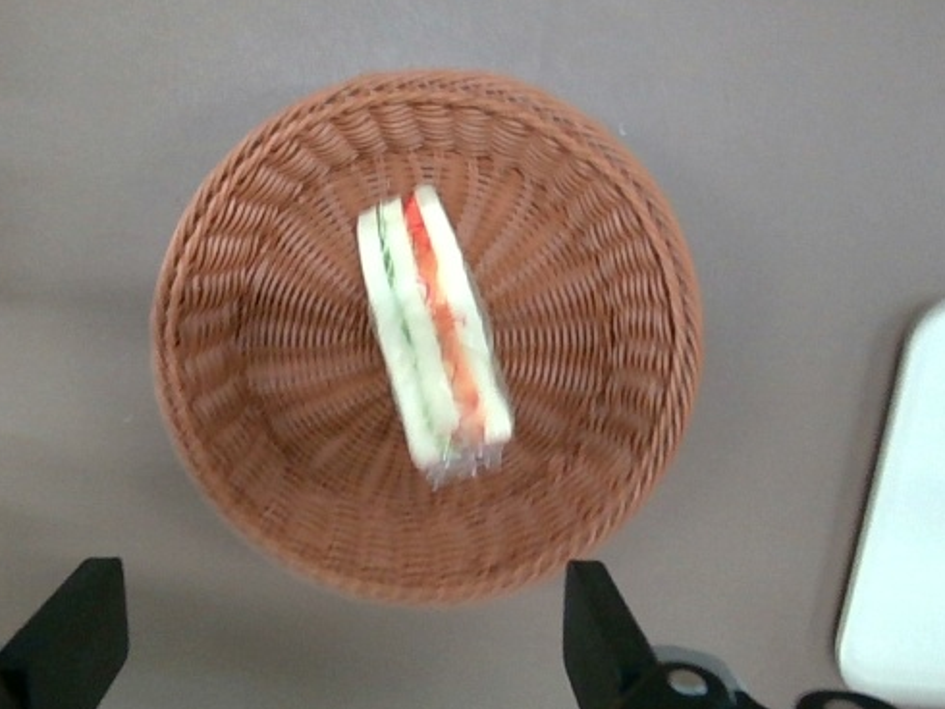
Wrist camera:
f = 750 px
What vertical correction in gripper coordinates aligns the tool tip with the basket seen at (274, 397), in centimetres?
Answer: down: 3.4 centimetres
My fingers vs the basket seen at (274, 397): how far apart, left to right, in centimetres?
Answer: left: 6.5 centimetres
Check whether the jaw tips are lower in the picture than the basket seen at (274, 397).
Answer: yes
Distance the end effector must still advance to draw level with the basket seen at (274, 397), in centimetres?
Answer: roughly 28.2 centimetres
